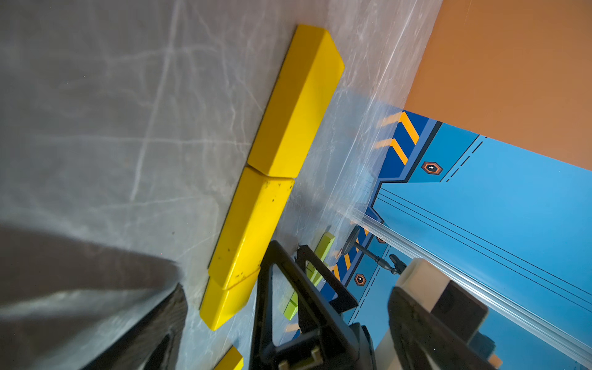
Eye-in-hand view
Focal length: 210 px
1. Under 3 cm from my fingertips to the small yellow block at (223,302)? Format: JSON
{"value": false}
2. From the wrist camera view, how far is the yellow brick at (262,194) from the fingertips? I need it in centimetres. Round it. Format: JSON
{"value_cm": 5}
